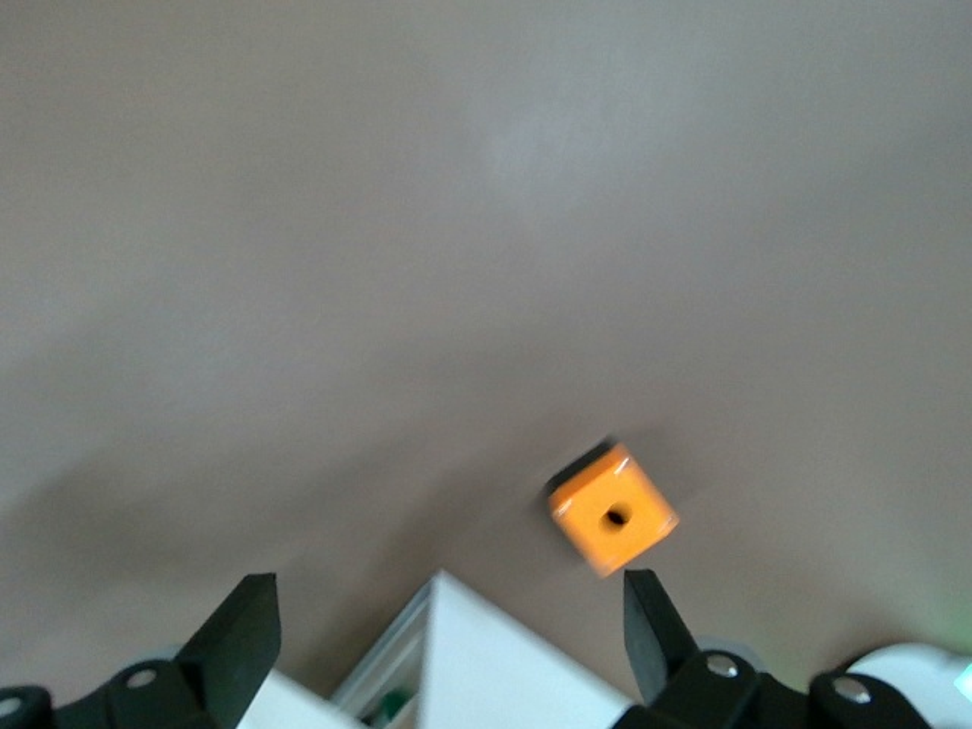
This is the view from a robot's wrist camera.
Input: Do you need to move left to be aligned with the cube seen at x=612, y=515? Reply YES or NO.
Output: NO.
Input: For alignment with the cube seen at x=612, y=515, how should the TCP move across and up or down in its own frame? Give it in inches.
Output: 4.7 in to the right, then 4.3 in down.
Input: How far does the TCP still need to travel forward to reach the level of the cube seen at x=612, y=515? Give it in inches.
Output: Approx. 13.1 in.
